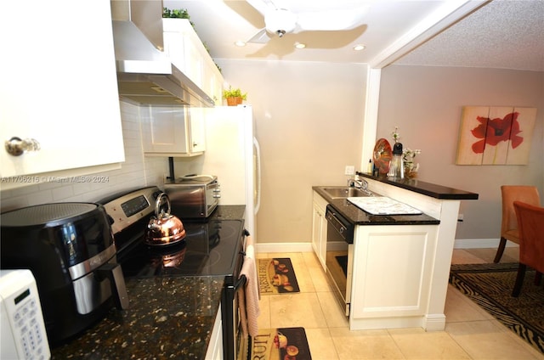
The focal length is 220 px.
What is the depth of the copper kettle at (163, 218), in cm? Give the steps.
Edges: (164, 192), (164, 246)
Physical size: about 30.4 cm
Size in pixels = 246 - 192 = 54 px
Distance = focal length * physical size / size in pixels = 220 * 30.4 / 54 = 123.9 cm
